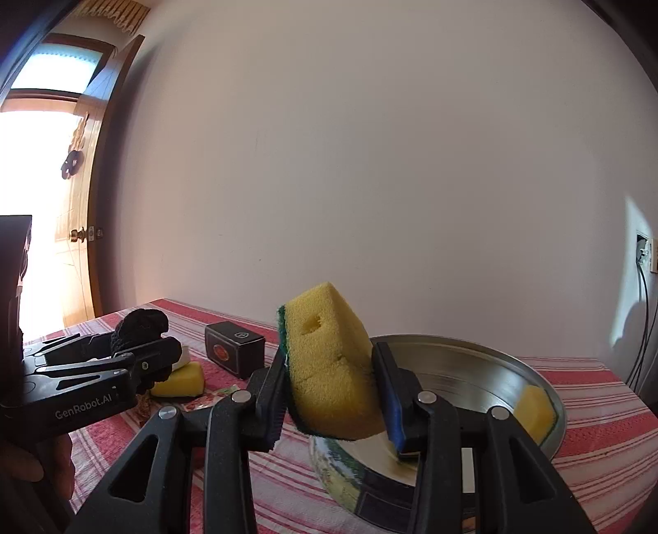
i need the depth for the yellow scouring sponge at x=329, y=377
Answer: 8.9 cm
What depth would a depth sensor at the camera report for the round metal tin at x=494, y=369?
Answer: 27.6 cm
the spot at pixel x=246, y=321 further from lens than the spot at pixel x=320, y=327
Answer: yep
